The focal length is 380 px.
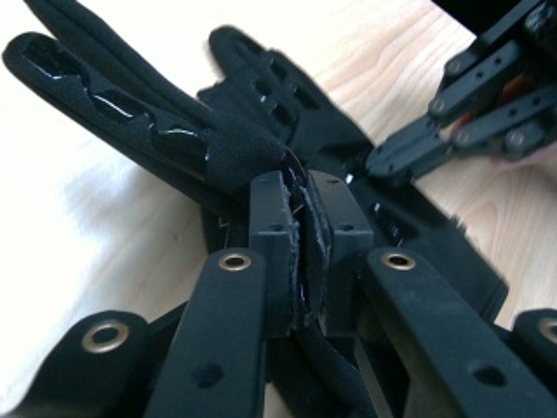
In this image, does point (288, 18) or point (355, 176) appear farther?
point (288, 18)

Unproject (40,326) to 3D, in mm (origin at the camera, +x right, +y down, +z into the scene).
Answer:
(-87, 43, 134)

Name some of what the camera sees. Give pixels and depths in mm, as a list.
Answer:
- glove (159, 131): 107 mm

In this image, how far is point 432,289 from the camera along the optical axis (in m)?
0.067

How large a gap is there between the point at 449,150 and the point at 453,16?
0.255m

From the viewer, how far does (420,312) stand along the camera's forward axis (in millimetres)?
61

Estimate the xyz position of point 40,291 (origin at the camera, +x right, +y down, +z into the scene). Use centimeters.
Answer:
(-9.0, 3.1, 14.0)

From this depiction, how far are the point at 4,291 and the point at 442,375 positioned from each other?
0.493 ft

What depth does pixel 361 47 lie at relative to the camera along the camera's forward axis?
29.2cm

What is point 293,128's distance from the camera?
20.8cm

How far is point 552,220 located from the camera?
0.865 feet

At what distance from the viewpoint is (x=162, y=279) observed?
157 mm

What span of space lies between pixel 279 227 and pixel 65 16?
0.304ft

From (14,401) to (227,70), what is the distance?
0.607 feet

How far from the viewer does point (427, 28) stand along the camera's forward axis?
1.138ft

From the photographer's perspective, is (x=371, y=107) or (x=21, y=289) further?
(x=371, y=107)

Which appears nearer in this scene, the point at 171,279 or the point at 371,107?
the point at 171,279

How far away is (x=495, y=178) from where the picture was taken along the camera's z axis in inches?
10.44
